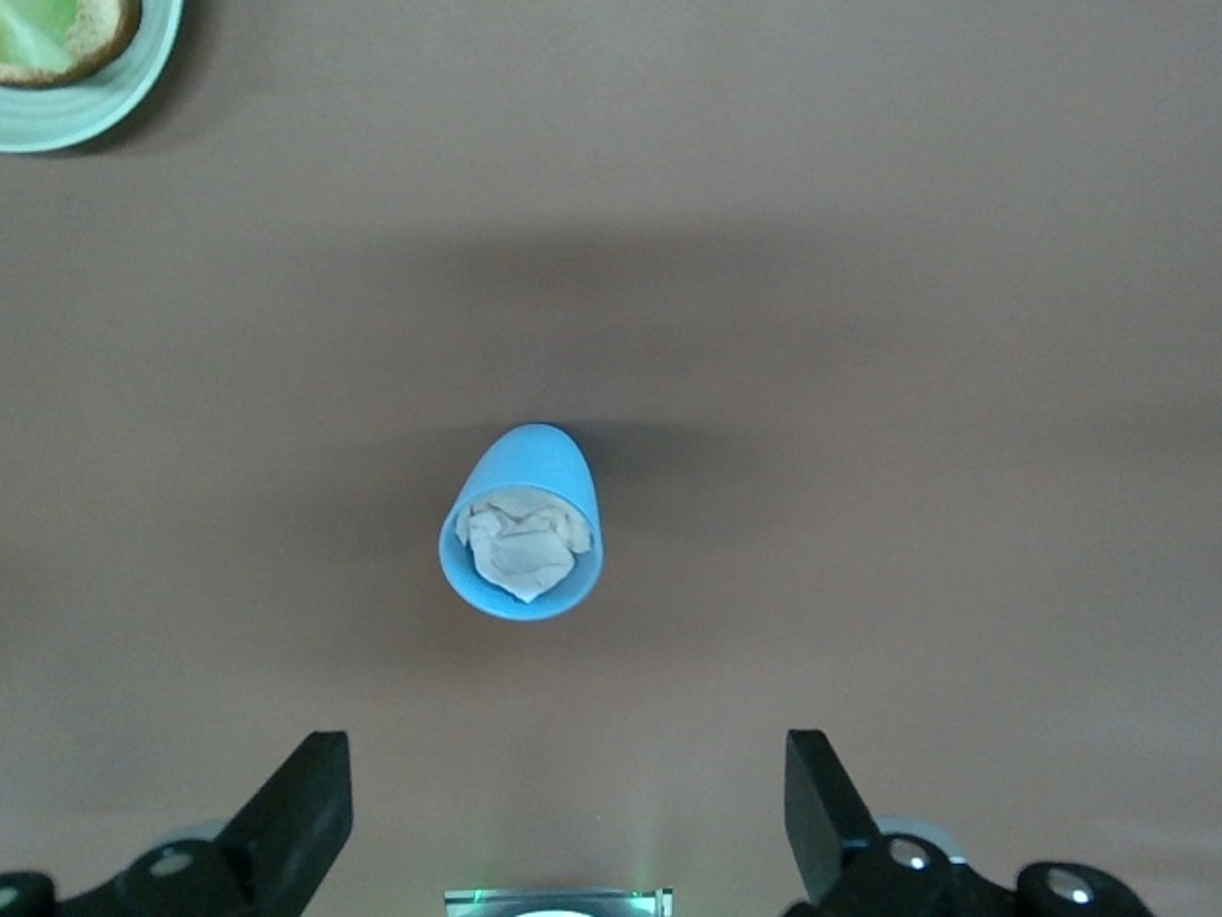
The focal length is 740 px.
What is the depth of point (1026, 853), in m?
0.621
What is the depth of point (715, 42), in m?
0.356
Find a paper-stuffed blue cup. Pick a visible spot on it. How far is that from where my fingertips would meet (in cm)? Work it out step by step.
Where the fingertips would meet: pixel (570, 746), depth ≈ 16.4 cm
Paper-stuffed blue cup: pixel (520, 549), depth ≈ 40.0 cm
Forward = object depth − fingertip depth = 40.0 − 16.4 = 23.6 cm
Right of the fingertips ≈ -4.2 cm
Down from the fingertips ≈ -1.8 cm
Straight-line distance = √(forward² + right² + down²) = √(23.6² + (-4.2)² + (-1.8)²) = 24.0 cm
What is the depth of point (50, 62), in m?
0.333
